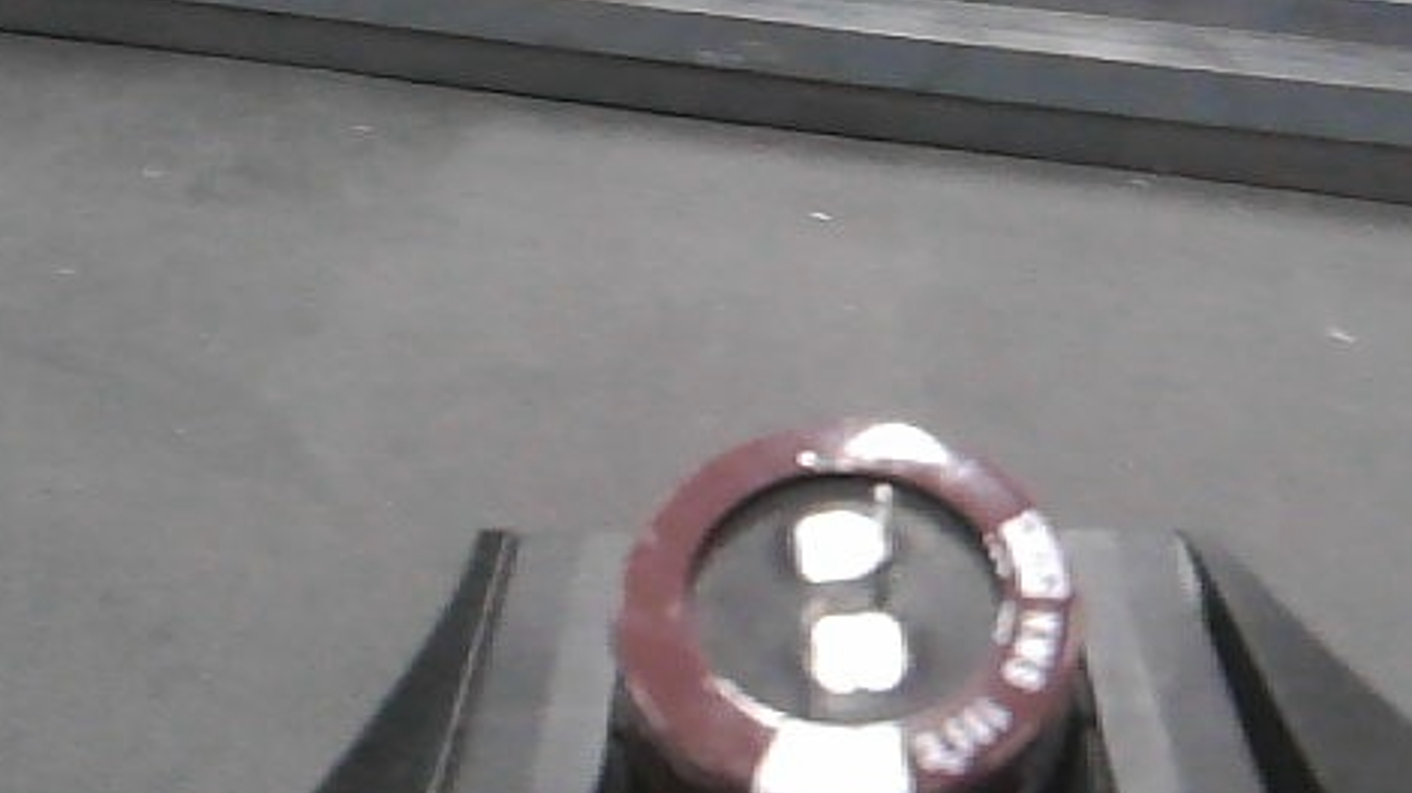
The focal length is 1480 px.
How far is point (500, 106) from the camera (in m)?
1.017
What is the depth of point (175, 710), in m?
0.551
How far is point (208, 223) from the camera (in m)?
0.859
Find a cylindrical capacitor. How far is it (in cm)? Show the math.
Location: (848, 623)
Edge pixels: (626, 714), (1074, 714)
Size in the image = 1074 − 626 = 448 px
Real size ≈ 2.7 cm
Distance from the camera = focal length × real size / size in the image = 1480 × 2.7 / 448 = 8.9 cm
